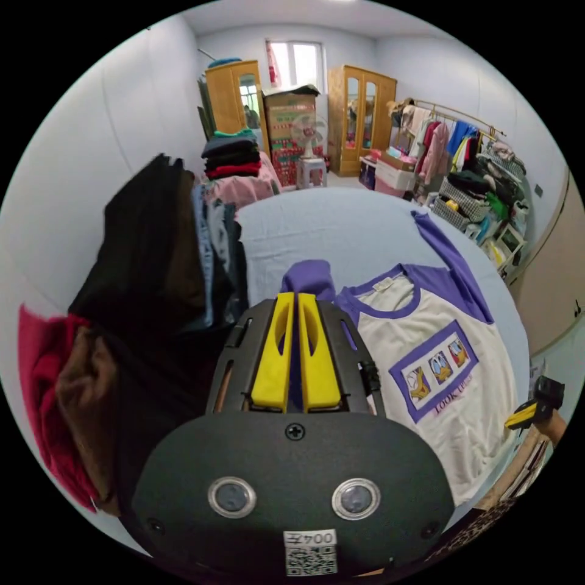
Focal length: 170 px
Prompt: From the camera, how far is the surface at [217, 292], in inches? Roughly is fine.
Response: About 10 in.

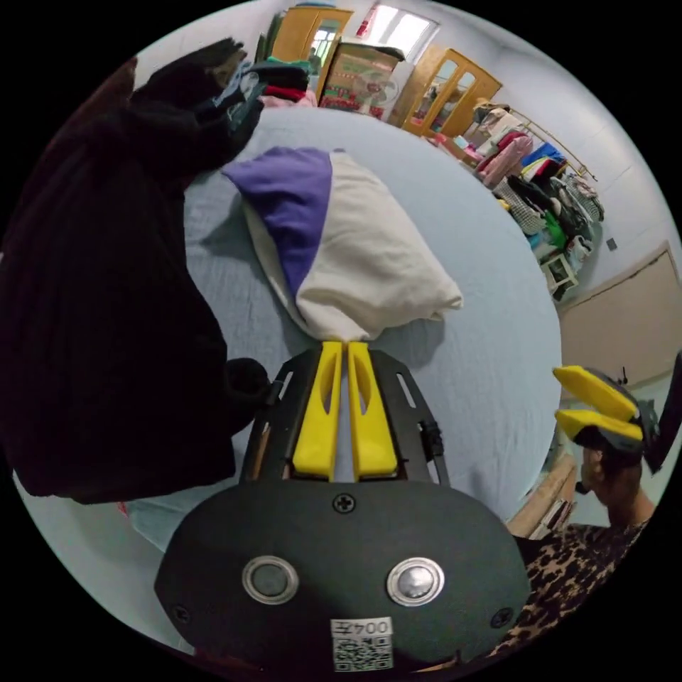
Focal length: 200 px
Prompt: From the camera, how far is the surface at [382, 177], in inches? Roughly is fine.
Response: About 12 in.

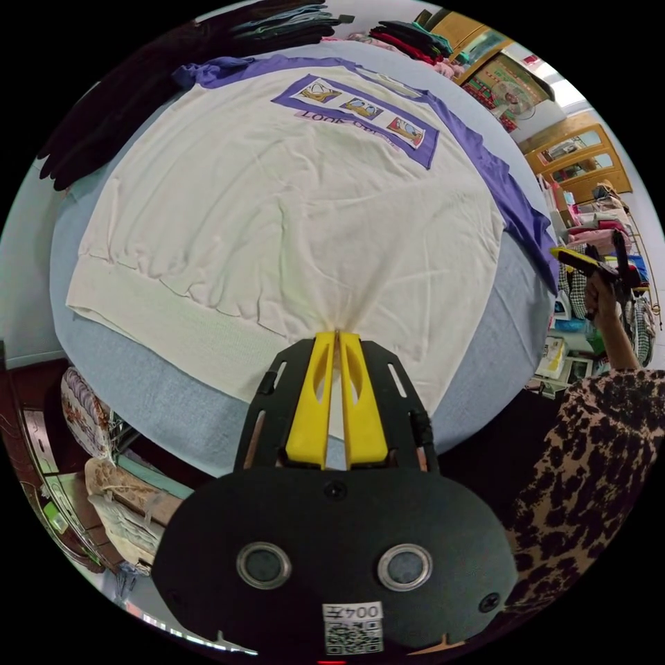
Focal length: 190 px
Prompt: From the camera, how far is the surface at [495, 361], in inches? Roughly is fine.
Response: About 9 in.

